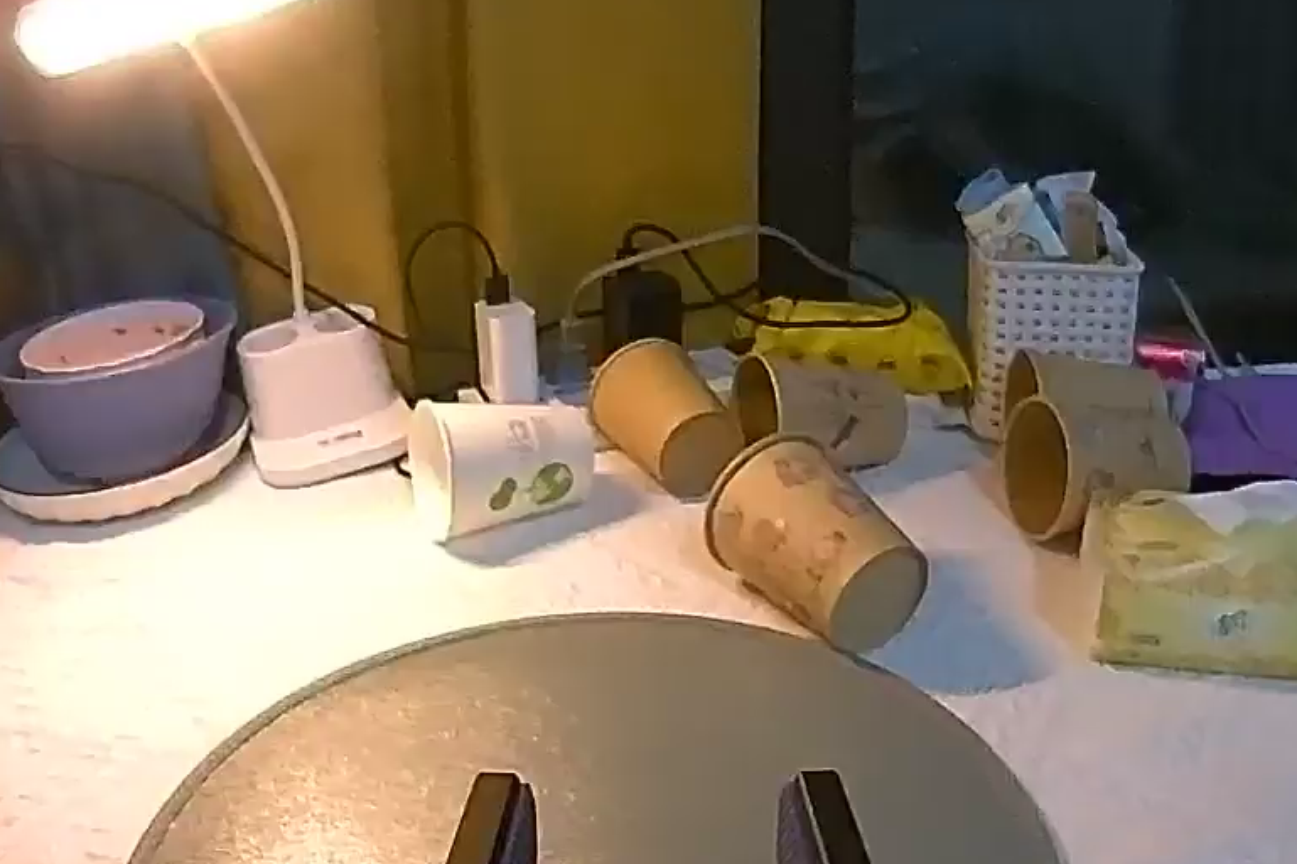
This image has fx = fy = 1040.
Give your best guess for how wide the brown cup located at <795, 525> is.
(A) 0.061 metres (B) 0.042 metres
A
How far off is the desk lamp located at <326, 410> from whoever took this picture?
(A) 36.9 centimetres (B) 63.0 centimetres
B
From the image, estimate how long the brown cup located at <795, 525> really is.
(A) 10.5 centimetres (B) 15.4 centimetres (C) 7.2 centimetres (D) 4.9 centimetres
A
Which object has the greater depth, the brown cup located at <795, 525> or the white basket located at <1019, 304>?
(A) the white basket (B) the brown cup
A
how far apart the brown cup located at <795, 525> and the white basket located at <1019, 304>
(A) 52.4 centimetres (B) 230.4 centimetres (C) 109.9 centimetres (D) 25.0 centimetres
D
